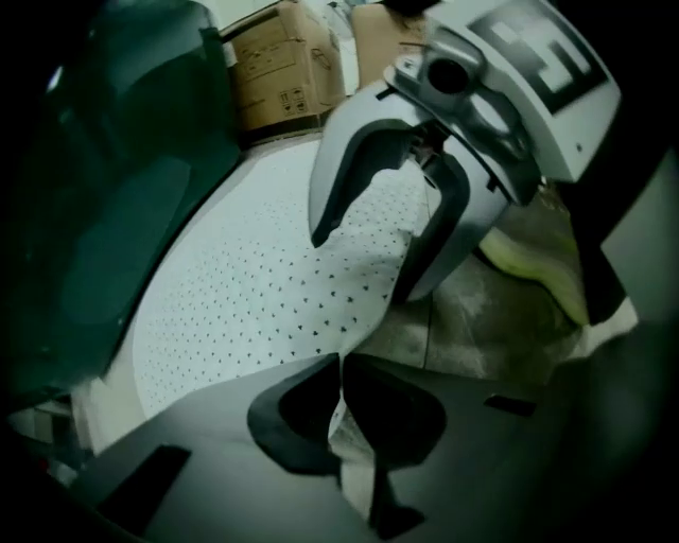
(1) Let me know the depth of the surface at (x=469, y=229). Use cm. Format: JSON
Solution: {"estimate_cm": 8.5}
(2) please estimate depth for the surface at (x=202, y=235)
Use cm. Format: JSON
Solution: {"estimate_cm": 23.8}
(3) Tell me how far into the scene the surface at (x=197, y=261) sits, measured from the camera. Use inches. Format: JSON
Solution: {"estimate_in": 8.0}
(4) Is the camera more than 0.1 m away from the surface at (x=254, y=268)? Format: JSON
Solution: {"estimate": true}
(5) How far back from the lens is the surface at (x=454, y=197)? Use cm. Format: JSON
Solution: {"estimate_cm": 8.3}
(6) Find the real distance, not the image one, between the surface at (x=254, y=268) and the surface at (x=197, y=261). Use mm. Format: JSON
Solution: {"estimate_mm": 122}
